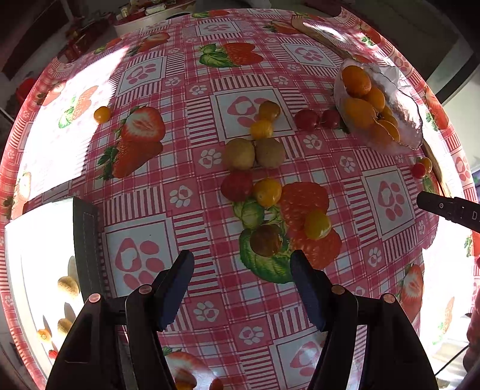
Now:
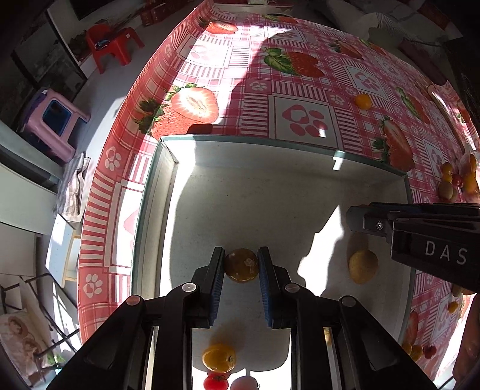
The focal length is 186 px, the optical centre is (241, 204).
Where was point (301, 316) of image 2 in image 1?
on the gripper
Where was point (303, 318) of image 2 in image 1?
on the gripper
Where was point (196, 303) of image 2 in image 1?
on the gripper
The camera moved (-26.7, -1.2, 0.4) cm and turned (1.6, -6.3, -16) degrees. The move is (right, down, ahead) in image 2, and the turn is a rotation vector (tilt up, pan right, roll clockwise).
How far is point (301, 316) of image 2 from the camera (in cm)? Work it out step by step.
Same point in image 1: it moves with the camera, so can't triangulate
Depth ≈ 5.6 cm
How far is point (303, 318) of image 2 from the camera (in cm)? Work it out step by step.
Same point in image 1: it moves with the camera, so can't triangulate
Depth ≈ 5.5 cm
